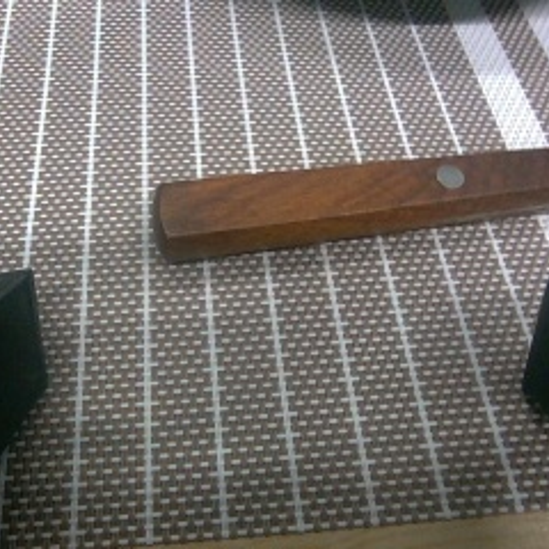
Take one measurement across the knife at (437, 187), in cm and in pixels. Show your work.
Physical span ~ 1.4 cm
Endpoints: (434, 158), (442, 224)
Apparent span = sqrt((442 - 434)**2 + (224 - 158)**2) = 66 px
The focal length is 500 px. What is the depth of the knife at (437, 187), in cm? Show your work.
Depth = focal length * physical span / apparent span = 500 * 1.4 / 66 = 10.6 cm
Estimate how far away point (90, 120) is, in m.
0.123
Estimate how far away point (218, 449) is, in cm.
8.9
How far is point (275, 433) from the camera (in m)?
0.090
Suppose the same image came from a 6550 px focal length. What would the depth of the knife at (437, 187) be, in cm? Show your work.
Depth = focal length * physical span / apparent span = 6550 * 1.4 / 66 = 138.9 cm
